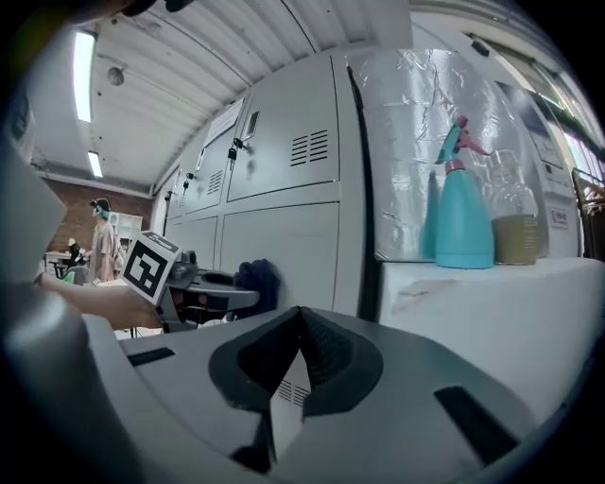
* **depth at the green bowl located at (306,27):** not visible
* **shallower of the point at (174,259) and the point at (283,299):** the point at (174,259)
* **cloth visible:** yes
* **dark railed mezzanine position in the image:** not in frame
